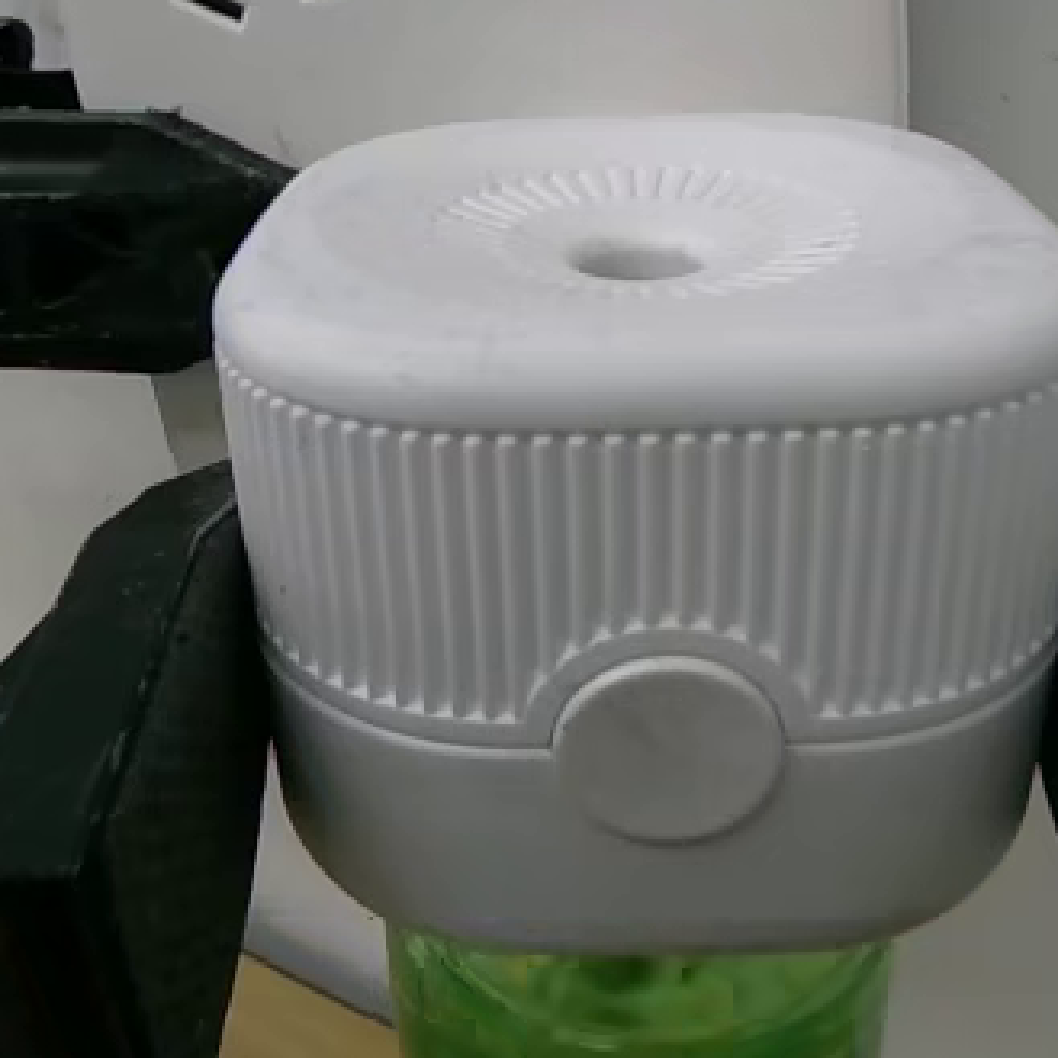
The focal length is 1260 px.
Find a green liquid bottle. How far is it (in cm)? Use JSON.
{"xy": [516, 1040], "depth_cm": 9.0}
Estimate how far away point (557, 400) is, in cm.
6.7
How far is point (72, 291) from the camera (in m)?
0.127
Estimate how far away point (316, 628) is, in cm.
7.6
